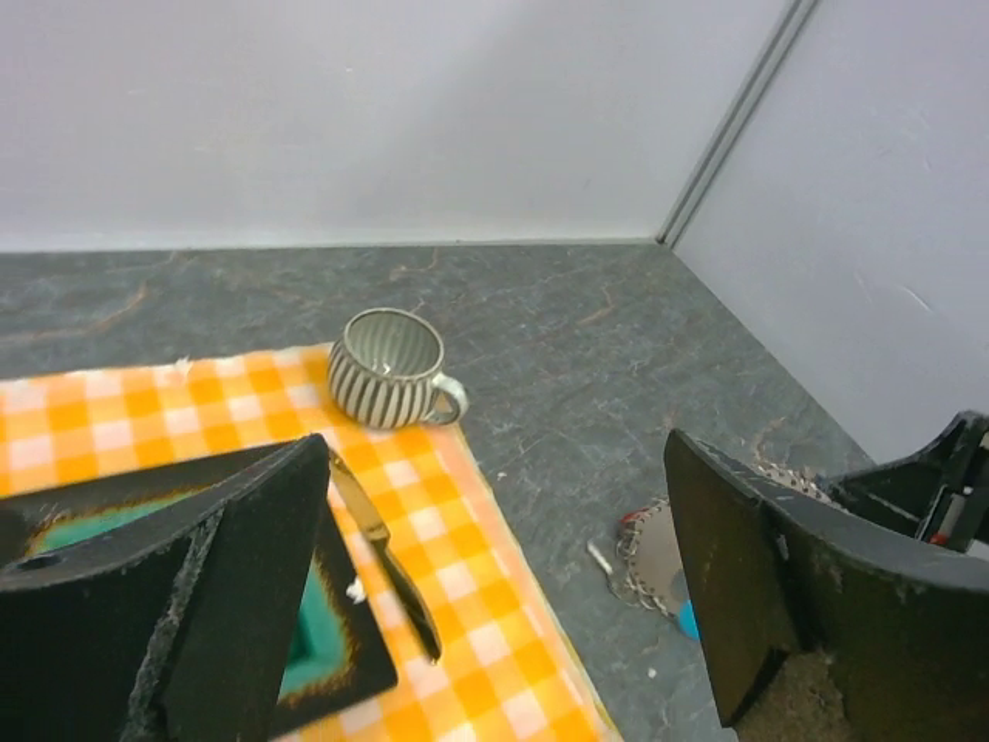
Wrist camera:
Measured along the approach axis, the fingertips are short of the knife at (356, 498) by 15.2 cm.
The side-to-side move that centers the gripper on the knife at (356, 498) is 11.6 cm left.
